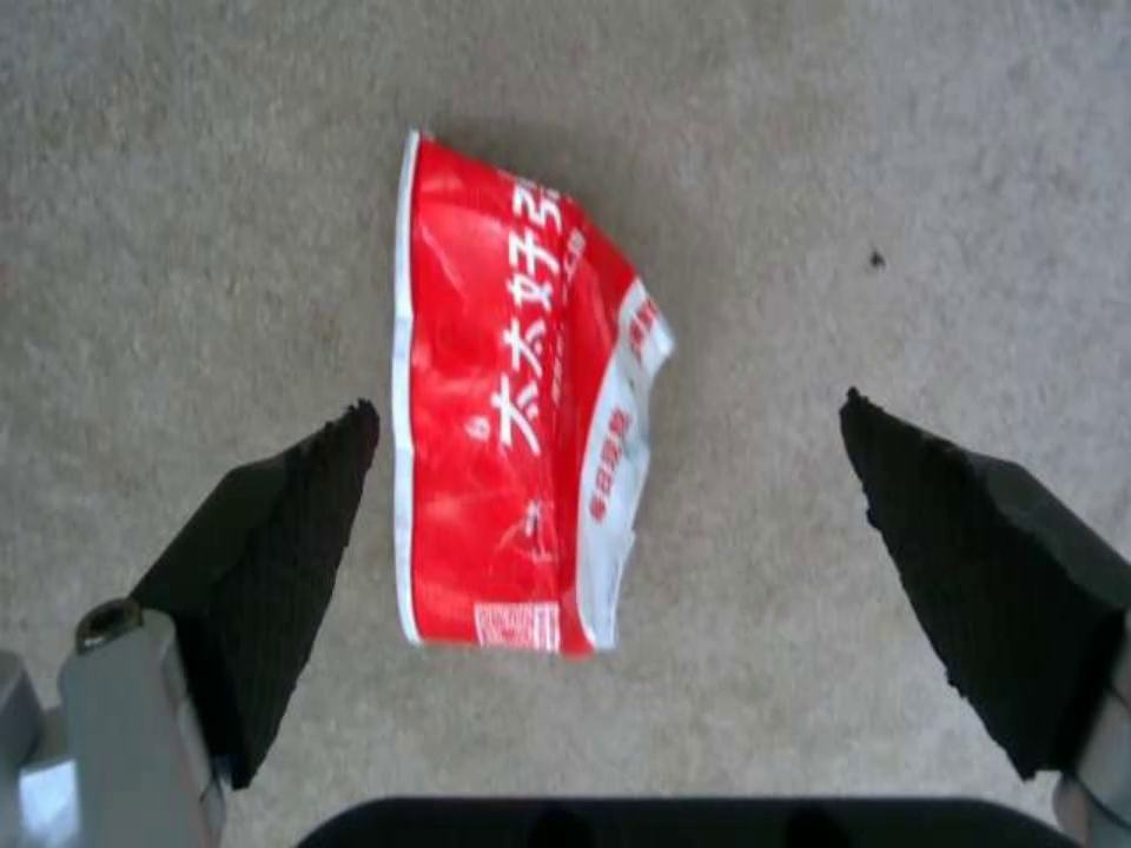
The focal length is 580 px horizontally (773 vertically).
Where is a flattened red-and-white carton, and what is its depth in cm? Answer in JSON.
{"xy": [517, 411], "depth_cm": 22.5}
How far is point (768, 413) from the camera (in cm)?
27.1
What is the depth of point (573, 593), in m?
0.239
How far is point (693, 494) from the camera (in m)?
0.280
